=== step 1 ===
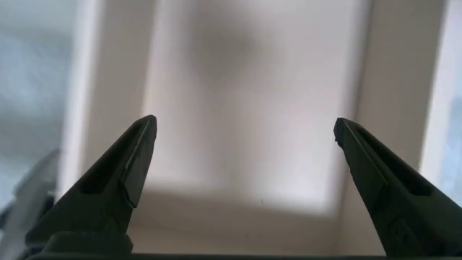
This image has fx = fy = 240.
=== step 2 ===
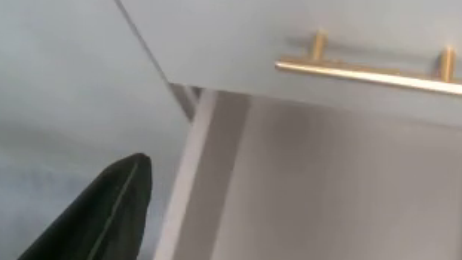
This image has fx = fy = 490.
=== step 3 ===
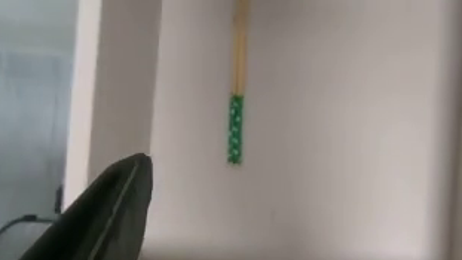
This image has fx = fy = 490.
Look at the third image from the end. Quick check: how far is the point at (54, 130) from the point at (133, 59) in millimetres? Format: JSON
{"estimate_mm": 612}

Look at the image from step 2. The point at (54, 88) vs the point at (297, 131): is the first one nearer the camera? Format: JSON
{"estimate": true}

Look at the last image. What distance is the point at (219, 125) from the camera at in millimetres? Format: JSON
{"estimate_mm": 528}

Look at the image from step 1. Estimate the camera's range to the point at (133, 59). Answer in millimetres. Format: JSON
{"estimate_mm": 300}

